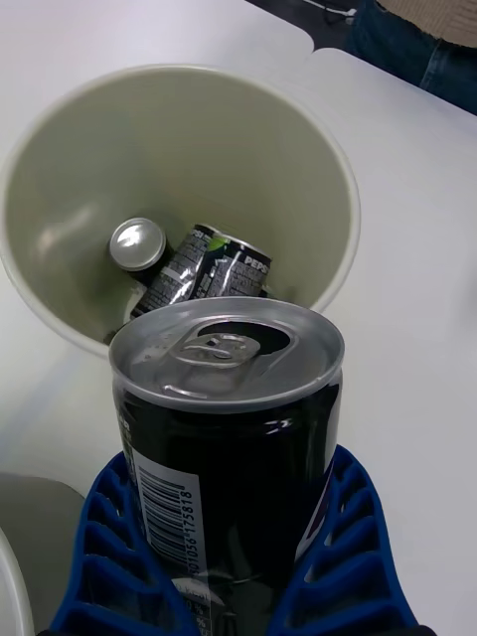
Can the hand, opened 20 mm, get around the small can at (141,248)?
nope
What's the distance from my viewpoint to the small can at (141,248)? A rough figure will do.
about 345 mm
